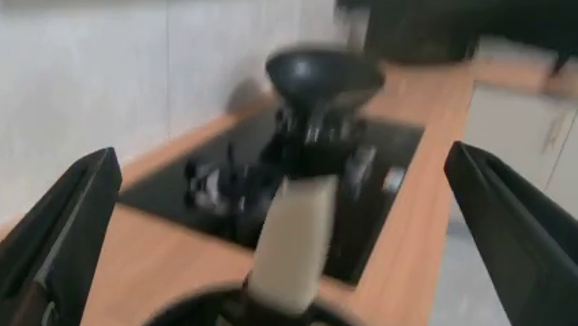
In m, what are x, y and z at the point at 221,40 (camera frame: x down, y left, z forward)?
(-0.251, 0.140, 0.917)

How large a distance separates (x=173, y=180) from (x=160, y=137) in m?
0.163

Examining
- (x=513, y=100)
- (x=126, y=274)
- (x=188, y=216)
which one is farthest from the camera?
(x=513, y=100)

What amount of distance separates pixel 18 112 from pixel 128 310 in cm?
31.2

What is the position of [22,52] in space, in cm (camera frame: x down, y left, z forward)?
(-14.0, 33.6, 54.0)

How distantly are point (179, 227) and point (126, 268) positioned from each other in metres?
0.104

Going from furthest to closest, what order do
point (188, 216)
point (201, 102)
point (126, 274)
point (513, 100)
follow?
point (513, 100) → point (201, 102) → point (188, 216) → point (126, 274)

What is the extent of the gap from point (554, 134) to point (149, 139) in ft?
4.687

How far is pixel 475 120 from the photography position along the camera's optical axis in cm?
165.2

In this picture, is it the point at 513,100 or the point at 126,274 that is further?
the point at 513,100

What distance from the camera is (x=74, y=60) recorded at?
61.0 cm

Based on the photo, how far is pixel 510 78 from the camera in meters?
1.641

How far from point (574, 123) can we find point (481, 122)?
0.929 feet

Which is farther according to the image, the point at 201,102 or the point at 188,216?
the point at 201,102

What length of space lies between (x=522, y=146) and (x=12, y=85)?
5.326ft

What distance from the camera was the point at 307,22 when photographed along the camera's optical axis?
1.280 metres

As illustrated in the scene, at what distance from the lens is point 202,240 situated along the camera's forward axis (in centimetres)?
55.4

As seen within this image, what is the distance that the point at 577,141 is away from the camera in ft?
5.202

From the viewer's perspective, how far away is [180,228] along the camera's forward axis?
0.577m

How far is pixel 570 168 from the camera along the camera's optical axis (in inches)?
63.88

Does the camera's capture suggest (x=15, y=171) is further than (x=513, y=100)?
No

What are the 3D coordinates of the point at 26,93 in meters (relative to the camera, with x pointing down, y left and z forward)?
(-0.091, 0.343, 0.558)

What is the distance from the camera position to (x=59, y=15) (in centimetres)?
57.2
